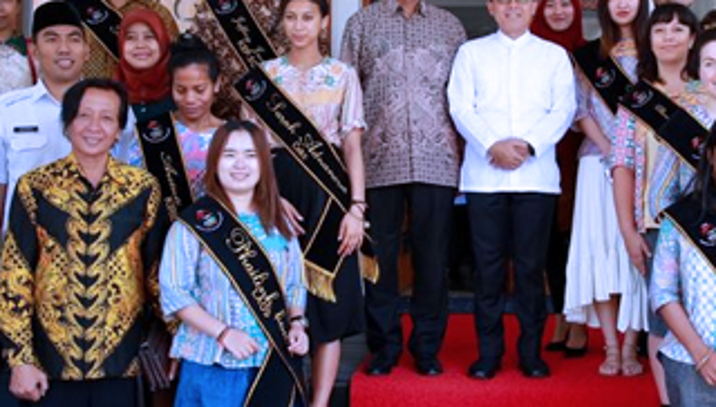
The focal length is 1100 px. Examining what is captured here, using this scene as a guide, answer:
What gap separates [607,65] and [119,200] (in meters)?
1.73

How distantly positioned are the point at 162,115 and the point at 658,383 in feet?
5.71

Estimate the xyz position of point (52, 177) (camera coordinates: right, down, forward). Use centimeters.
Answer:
(-79, -7, 301)

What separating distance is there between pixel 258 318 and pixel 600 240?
1410 millimetres

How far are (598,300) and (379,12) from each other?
1290 mm

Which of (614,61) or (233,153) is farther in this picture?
(614,61)

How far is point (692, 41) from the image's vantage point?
3.41 meters

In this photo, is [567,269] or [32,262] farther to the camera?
[567,269]

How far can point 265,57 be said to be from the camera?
4085 millimetres

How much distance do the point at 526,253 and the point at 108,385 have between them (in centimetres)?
150

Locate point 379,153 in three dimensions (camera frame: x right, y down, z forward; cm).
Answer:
(8, -17, 386)

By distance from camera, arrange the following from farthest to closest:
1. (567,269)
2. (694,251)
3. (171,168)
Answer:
(567,269), (171,168), (694,251)

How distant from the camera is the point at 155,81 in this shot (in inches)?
143

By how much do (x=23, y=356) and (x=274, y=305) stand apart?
2.10 feet

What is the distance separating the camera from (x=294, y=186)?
133 inches

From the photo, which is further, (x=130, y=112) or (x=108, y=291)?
(x=130, y=112)

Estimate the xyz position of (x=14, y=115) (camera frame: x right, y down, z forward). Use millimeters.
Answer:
(-1087, -280, 3694)

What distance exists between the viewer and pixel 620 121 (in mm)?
3372

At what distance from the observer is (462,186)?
3822 mm

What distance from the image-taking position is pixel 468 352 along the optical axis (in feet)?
14.0

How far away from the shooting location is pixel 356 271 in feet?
11.4

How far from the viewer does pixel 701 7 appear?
24.7 ft

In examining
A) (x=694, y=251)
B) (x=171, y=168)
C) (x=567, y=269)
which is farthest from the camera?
(x=567, y=269)
